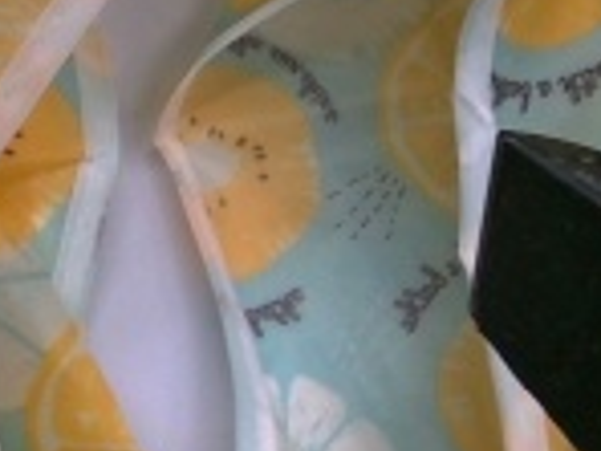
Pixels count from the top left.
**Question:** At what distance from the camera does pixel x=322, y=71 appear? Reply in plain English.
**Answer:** 199 mm, roughly.

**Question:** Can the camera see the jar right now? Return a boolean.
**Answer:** false

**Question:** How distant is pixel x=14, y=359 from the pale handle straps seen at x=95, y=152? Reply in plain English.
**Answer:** About 45 mm, straight-line.

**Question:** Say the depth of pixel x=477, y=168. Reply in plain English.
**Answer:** Roughly 195 mm from the viewpoint.

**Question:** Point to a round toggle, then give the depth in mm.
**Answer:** No round toggle in view, so I can't say.

